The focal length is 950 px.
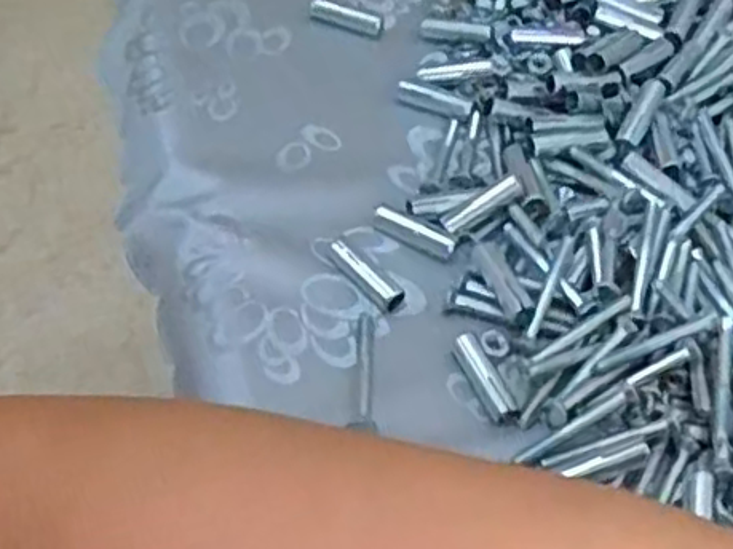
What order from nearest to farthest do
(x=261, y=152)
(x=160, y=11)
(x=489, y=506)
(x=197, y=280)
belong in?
(x=489, y=506) → (x=197, y=280) → (x=261, y=152) → (x=160, y=11)

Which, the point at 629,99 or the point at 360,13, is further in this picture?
the point at 360,13

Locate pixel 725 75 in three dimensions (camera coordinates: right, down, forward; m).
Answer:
(0.188, -0.104, 0.489)

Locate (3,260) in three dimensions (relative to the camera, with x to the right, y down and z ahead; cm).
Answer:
(-49.3, -1.8, 131.0)

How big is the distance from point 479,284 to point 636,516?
155 mm

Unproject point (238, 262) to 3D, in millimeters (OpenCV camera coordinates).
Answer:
(-54, -5, 405)

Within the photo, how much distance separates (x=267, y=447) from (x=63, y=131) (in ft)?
3.916

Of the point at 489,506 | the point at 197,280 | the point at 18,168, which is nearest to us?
the point at 489,506

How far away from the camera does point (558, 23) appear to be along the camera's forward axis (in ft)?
1.680

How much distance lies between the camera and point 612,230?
418 mm

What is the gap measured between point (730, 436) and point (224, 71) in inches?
11.62

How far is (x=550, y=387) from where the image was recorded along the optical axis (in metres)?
0.376

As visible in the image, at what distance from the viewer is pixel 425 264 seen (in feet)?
1.369

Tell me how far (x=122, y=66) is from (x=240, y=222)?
0.132m

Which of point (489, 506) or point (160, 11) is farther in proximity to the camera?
point (160, 11)

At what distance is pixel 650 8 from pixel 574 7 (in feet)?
0.136

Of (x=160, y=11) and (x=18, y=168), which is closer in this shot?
(x=160, y=11)

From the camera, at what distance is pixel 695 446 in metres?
0.368

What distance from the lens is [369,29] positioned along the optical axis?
512mm

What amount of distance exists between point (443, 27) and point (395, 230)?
0.489 feet

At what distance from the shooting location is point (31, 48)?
1.473 meters

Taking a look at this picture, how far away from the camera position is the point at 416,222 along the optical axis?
16.77 inches

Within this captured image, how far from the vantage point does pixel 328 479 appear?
0.287 m
